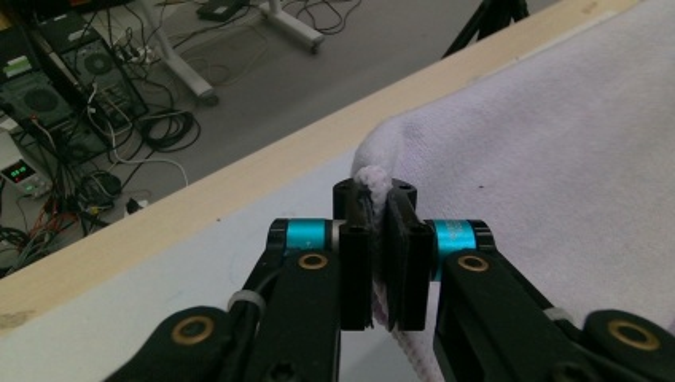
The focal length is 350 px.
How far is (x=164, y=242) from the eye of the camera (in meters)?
0.308

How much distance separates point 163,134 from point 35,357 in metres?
1.232

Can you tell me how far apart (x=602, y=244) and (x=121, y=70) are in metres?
1.536

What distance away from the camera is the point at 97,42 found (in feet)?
3.894

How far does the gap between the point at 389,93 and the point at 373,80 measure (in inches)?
42.63

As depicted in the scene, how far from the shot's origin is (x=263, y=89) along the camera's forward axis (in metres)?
1.465

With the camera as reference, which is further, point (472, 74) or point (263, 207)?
point (472, 74)

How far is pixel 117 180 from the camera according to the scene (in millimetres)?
1190

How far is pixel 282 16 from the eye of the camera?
1.725 m

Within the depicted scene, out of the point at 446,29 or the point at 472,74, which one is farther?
the point at 446,29

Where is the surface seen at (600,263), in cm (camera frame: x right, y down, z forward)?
(13.5, 3.7, 17.6)

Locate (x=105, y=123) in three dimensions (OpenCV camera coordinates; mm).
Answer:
(-881, -258, 1303)

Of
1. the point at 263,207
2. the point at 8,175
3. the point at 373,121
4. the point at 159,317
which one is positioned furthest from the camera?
the point at 8,175

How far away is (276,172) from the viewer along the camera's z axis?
352 millimetres

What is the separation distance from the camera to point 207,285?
27.0 centimetres

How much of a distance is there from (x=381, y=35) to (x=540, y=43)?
1326 mm

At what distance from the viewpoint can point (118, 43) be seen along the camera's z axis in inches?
69.19

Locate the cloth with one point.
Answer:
[557,136]
